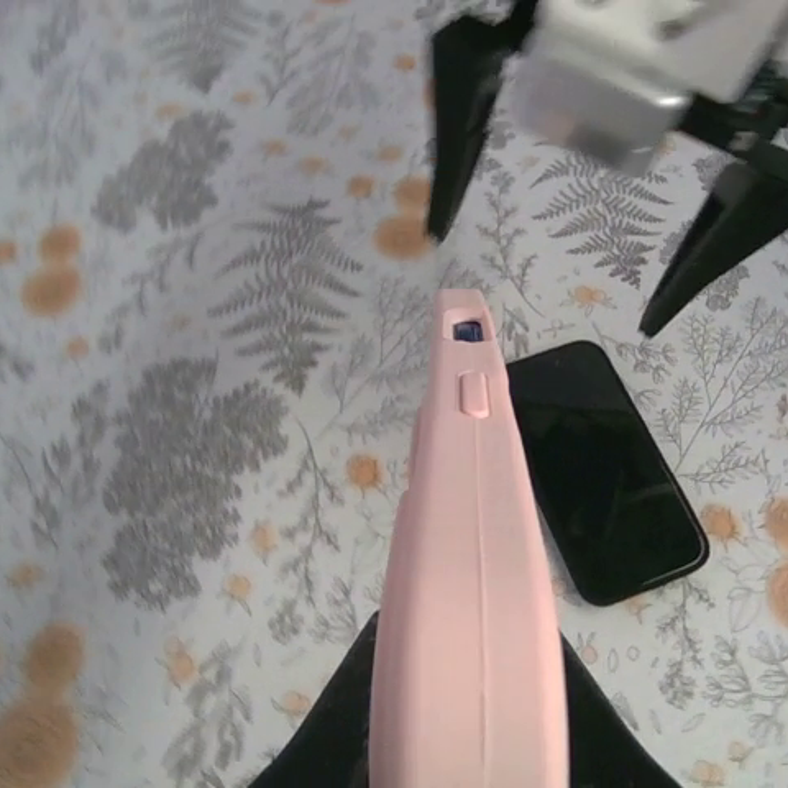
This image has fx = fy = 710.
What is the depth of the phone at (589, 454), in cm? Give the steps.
Physical size ≈ 14.9 cm
Edge pixels: (541, 353), (652, 586)
Size in pixels = √((652 − 541)² + (586 − 353)²) = 258 px
Depth = focal length × physical size / size in pixels = 710 × 14.9 / 258 = 41.0 cm
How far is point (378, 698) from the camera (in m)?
0.065
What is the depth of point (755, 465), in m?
0.414
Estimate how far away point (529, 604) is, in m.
0.070
